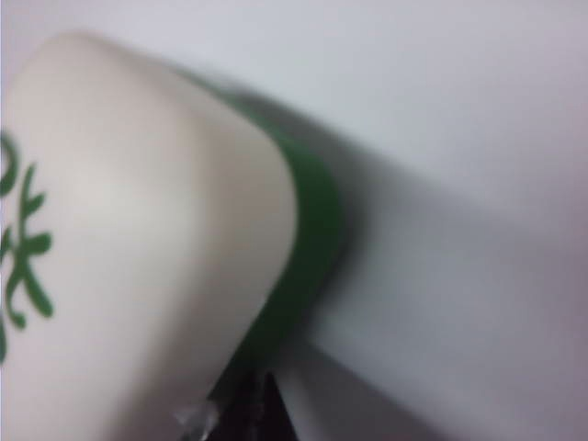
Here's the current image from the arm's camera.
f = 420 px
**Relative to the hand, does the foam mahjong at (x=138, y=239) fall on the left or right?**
left

